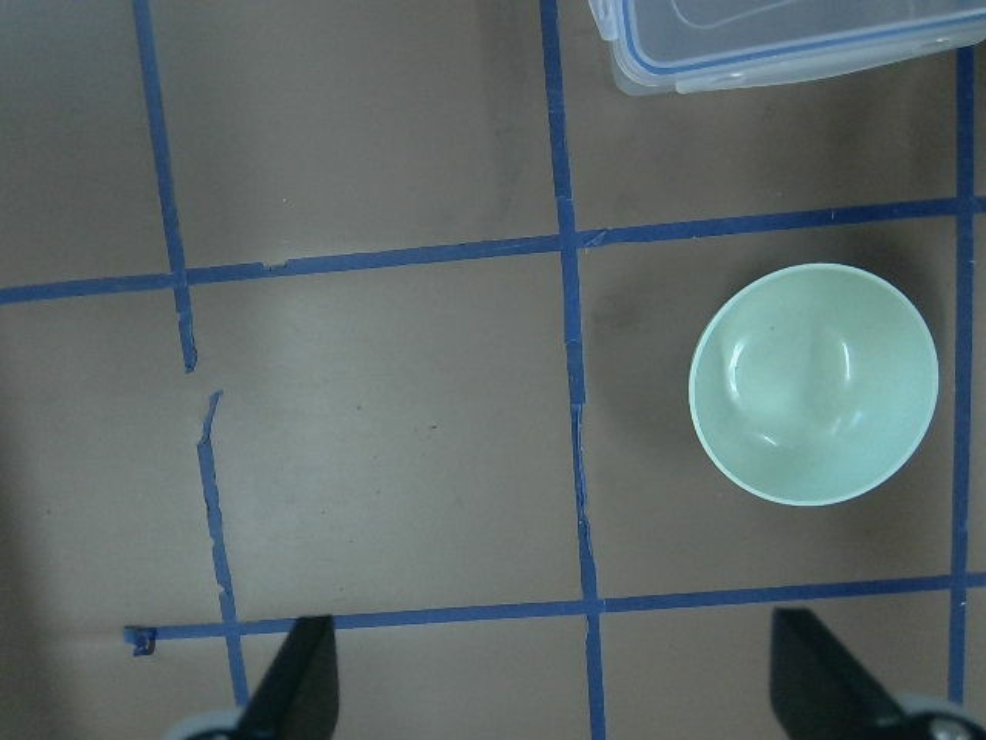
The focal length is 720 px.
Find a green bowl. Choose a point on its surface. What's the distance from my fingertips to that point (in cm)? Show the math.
Where the fingertips would meet: at (548, 628), depth ≈ 16.0 cm
Green bowl: at (812, 381), depth ≈ 44.0 cm
Ahead = object depth - fingertip depth = 44.0 - 16.0 = 28.0 cm
Right of the fingertips ≈ 18.2 cm
Down from the fingertips ≈ -5.1 cm
Total distance = √(ahead² + right² + down²) = √(28.0² + 18.2² + (-5.1)²) = 33.8 cm
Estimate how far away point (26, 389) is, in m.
0.473
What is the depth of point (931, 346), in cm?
38.8
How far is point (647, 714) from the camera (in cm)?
48.8
